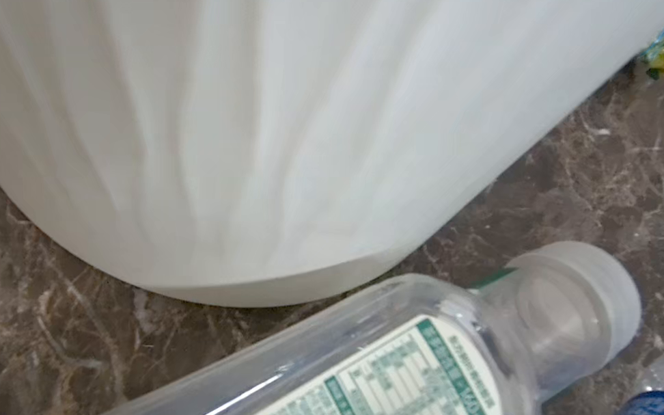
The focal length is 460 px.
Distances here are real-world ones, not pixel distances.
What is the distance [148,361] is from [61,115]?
0.285 feet

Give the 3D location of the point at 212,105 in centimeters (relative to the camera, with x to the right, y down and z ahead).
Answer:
(-1.9, -1.4, 7.3)

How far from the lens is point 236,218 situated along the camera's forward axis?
0.102 meters

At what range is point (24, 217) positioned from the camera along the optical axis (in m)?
0.152

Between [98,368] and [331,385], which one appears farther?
[98,368]

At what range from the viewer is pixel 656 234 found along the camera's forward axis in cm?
23.7

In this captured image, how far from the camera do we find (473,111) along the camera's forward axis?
8.4 cm

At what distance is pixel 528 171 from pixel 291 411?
18.3 cm

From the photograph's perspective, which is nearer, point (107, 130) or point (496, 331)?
point (107, 130)

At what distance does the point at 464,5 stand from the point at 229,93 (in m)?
0.033

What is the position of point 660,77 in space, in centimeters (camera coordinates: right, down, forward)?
(18.8, -6.7, 30.4)

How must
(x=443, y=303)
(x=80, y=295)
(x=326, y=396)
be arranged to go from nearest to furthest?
(x=326, y=396), (x=443, y=303), (x=80, y=295)

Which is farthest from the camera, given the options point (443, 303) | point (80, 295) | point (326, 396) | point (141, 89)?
point (80, 295)

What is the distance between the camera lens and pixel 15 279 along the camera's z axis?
140 millimetres

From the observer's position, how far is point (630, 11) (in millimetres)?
79

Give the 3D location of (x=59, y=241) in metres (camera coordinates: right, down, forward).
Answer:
(-0.091, 0.011, 0.144)

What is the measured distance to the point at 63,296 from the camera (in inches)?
5.60

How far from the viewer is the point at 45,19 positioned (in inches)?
2.49

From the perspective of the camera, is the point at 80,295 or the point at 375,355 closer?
the point at 375,355

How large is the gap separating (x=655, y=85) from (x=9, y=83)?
327 millimetres

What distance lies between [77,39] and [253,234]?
0.180ft

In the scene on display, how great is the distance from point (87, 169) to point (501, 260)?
0.167 meters

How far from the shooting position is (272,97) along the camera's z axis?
0.071 m
